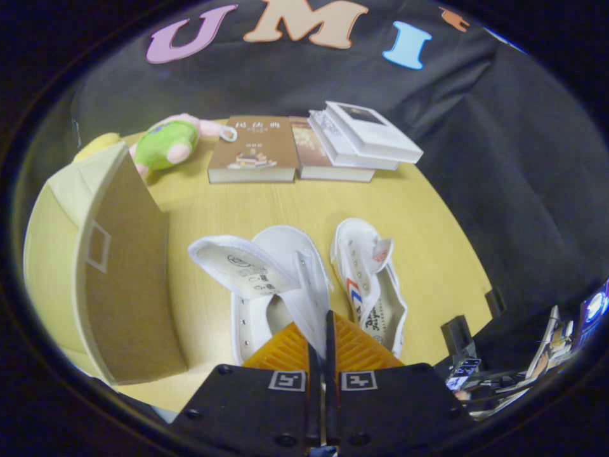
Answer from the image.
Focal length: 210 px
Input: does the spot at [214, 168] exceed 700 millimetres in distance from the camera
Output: no
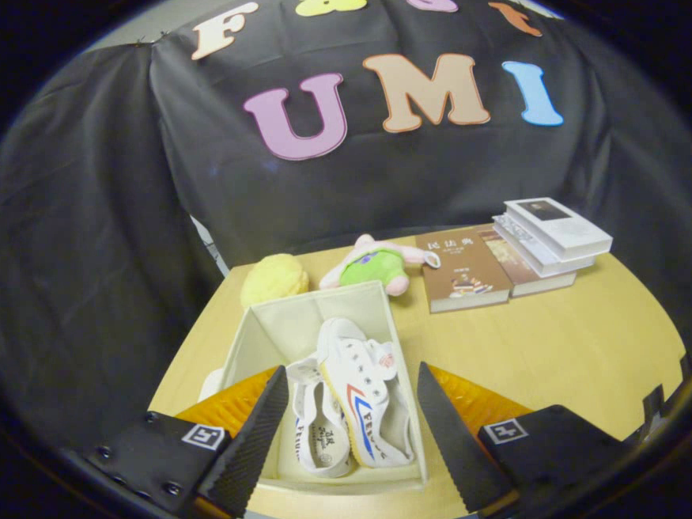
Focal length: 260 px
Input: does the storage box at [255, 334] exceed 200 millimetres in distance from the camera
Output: yes
